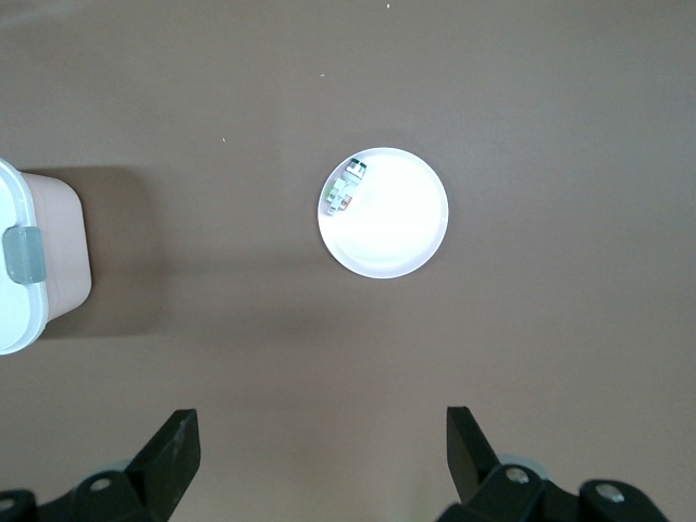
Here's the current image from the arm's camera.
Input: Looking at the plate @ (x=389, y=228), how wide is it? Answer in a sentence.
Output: Measured across, the plate @ (x=389, y=228) comes to 18.4 centimetres.
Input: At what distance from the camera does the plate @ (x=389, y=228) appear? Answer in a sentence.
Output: Along the camera's viewing axis, the plate @ (x=389, y=228) is 61.3 centimetres out.
